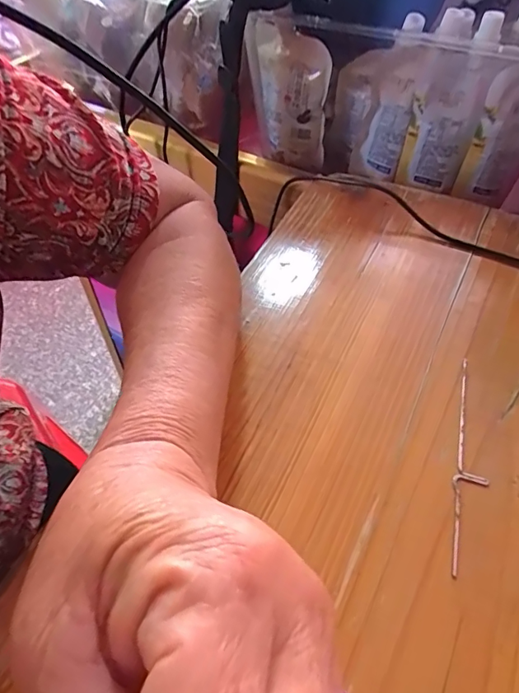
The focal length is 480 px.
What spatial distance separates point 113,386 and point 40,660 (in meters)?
1.113

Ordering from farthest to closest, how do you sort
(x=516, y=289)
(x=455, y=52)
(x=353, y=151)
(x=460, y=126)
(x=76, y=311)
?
(x=76, y=311), (x=353, y=151), (x=460, y=126), (x=455, y=52), (x=516, y=289)

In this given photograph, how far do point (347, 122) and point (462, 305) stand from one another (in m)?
0.248

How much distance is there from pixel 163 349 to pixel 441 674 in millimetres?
171

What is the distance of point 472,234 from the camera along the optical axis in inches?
14.25

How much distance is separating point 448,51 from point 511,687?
16.43 inches

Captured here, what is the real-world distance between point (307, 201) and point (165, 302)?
0.214 meters

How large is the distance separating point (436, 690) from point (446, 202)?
33.1cm

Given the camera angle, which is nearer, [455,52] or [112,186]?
[112,186]

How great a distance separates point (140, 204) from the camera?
0.258 metres

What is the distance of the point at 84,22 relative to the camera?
1.704ft

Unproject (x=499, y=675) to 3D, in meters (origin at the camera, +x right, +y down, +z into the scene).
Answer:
(0.095, 0.130, 0.190)

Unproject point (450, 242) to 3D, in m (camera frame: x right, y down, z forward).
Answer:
(0.142, -0.077, 0.356)

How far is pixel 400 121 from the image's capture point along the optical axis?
431 mm

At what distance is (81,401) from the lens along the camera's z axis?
3.791ft

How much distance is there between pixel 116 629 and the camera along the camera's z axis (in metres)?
0.102

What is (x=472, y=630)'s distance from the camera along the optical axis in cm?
19.9

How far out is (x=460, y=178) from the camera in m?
0.443

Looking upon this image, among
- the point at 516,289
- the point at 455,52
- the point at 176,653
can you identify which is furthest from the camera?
the point at 455,52

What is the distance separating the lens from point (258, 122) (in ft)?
1.631

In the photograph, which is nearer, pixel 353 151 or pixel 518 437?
pixel 518 437

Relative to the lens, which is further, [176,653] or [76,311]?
[76,311]

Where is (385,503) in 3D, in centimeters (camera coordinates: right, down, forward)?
(6.2, 7.8, 23.7)
